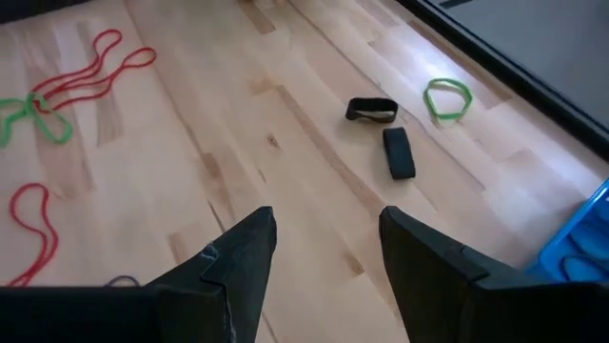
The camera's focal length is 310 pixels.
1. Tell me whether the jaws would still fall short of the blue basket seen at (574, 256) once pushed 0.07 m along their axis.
yes
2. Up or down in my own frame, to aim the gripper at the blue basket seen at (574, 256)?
Move down.
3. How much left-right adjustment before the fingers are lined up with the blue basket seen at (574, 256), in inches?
Best guess: 8.5 in right.
